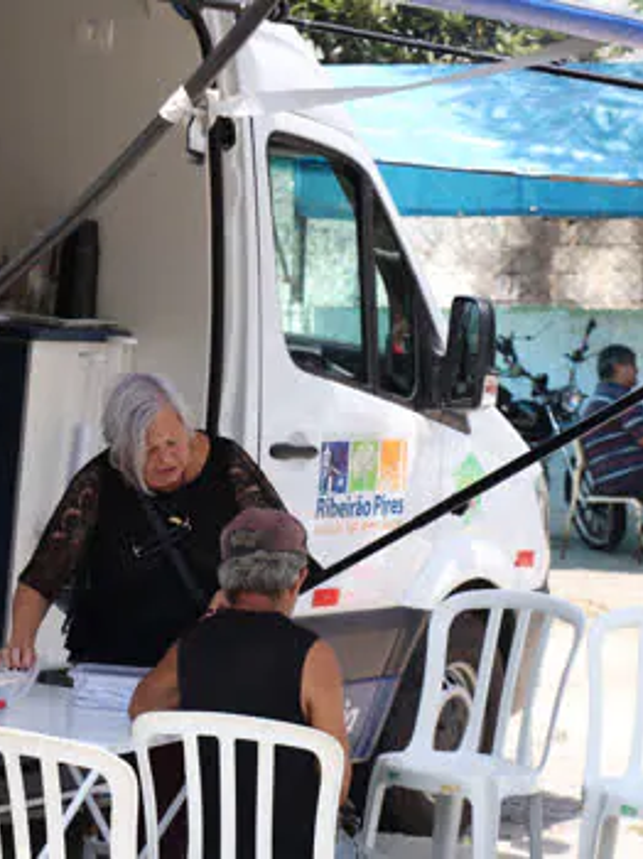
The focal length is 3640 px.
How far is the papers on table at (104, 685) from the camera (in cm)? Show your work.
Endpoints: (68, 672), (140, 681)
Physical size ≈ 16.9 cm
Apparent size = √((140 - 68)² + (681 - 672)²) = 73 px
Depth = focal length × physical size / apparent size = 3640 × 16.9 / 73 = 842.7 cm
